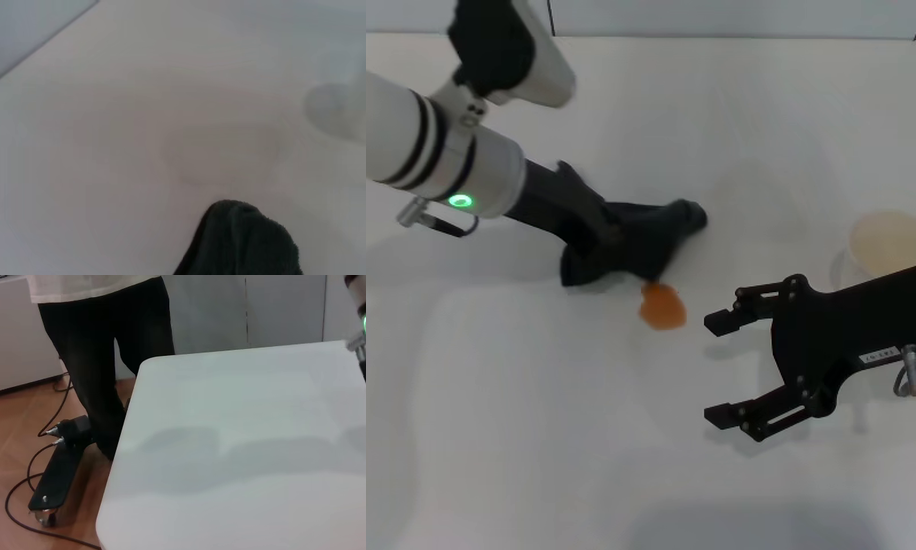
Check which of the person at pixel 104,330 and pixel 211,339 is farther from the camera. Answer: pixel 211,339
I need to know which of pixel 151,361 and pixel 312,518 is farther from the camera. Answer: pixel 151,361
Judging from the image, how far is the person at pixel 104,330 from pixel 312,518 in mm? Number only. Answer: 1109
From the camera's point of view, how much farther is pixel 31,540 than pixel 278,522 in mm? Number only. Answer: 1012
Is pixel 342,494 nearer the camera than pixel 60,518 is? True or false? Answer: true
